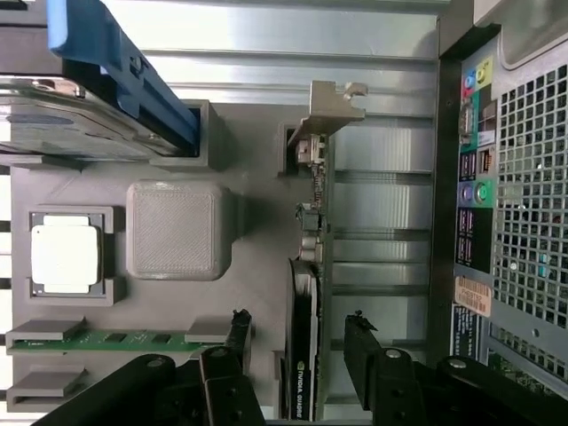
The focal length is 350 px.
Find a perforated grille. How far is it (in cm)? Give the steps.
Location: (531, 224)
Endpoints: (530, 82), (530, 314)
Size in pixels = 314 - 82 = 232 px
Physical size ≈ 11.2 cm
Depth = focal length * physical size / size in pixels = 350 * 11.2 / 232 = 16.9 cm
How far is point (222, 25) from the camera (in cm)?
23.9
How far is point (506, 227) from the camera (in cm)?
18.2
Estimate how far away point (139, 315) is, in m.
0.24
